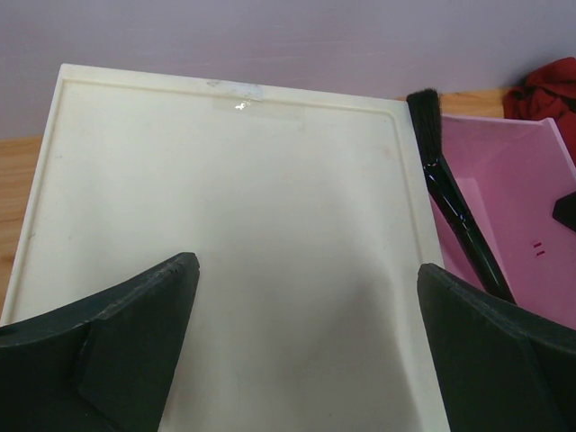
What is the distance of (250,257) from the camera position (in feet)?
0.526

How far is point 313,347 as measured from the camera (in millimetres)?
154

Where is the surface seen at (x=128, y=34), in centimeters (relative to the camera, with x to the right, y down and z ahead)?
(-13.7, -15.6, 34.2)

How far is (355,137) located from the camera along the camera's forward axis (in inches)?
7.55

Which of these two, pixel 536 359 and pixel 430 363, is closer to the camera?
pixel 536 359

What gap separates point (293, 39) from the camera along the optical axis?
15.56 inches

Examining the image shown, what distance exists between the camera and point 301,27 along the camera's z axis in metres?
0.384

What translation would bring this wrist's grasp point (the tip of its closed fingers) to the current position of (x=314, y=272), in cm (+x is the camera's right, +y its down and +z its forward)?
(0.5, 0.4, 1.5)

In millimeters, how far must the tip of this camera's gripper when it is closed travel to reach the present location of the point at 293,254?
17

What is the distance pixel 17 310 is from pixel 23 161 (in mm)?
327

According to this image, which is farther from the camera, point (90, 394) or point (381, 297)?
point (381, 297)

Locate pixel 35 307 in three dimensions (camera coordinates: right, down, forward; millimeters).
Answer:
(-89, 32, 140)

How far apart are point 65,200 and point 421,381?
0.525ft

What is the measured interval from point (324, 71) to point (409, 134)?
28.4cm

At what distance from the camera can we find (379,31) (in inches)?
16.37

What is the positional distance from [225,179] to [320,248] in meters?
0.051

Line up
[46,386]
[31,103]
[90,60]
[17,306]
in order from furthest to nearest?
[31,103] → [90,60] → [17,306] → [46,386]

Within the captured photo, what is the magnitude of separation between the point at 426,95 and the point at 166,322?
172 millimetres

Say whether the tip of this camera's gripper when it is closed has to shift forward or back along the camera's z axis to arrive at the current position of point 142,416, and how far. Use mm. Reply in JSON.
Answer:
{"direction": "back", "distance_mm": 43}

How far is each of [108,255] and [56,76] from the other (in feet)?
0.949

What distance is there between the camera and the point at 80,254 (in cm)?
14.8

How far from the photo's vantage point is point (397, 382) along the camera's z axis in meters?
0.155

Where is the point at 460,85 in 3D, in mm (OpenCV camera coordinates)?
(251, -190, 551)

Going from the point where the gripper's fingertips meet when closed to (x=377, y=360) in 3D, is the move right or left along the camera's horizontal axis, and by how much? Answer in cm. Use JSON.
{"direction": "right", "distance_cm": 3.0}

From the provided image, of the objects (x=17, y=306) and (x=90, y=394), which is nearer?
(x=90, y=394)

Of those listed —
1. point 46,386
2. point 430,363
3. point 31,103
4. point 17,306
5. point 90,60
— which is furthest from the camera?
point 31,103

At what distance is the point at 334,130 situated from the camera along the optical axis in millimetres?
191
